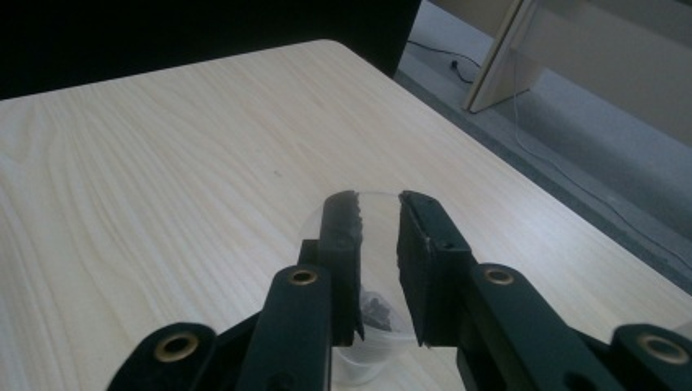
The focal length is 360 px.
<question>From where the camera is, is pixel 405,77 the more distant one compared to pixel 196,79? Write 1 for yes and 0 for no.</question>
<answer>1</answer>
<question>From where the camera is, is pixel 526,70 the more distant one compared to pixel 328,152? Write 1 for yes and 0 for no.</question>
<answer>1</answer>
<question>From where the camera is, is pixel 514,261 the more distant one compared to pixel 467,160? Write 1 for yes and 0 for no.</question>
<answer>0</answer>
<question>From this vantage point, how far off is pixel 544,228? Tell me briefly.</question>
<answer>Roughly 30.6 cm.</answer>
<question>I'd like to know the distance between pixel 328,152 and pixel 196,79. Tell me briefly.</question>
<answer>Close to 16.4 cm.</answer>
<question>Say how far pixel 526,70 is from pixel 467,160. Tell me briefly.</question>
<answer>Somewhere around 151.6 cm.</answer>
